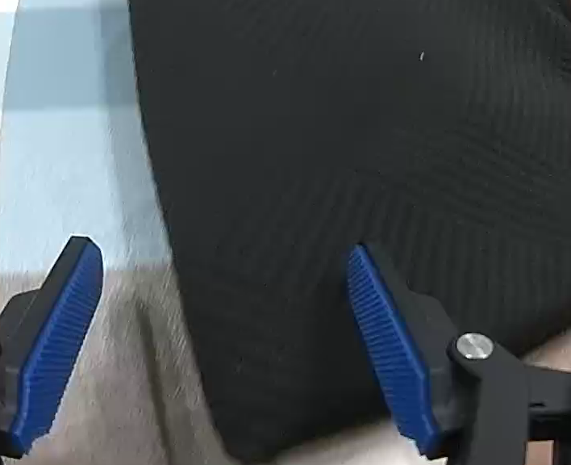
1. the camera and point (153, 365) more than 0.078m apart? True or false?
True
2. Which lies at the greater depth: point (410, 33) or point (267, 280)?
point (410, 33)
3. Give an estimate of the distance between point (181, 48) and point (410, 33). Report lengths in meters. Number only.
0.094
